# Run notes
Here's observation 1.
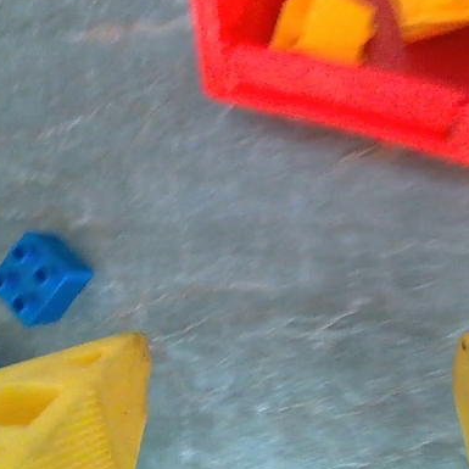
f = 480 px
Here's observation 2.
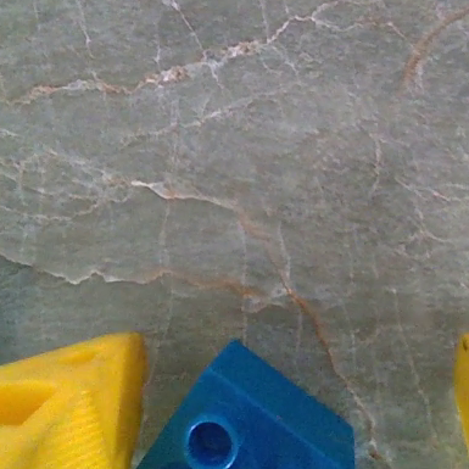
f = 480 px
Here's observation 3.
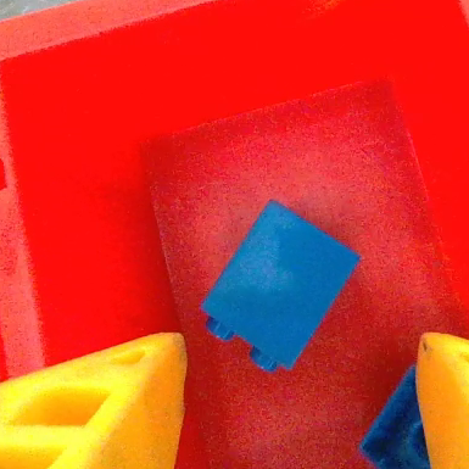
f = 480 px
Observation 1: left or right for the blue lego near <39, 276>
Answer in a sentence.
To grasp the blue lego near <39, 276>, the jaws have to slide left.
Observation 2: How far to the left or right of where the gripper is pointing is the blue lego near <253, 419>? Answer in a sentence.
Relative to the jaws, the side-to-side position of the blue lego near <253, 419> is 0.8 cm to the left.
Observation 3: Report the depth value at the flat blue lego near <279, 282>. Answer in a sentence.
From where the picture was taken, the flat blue lego near <279, 282> is about 13.8 cm away.
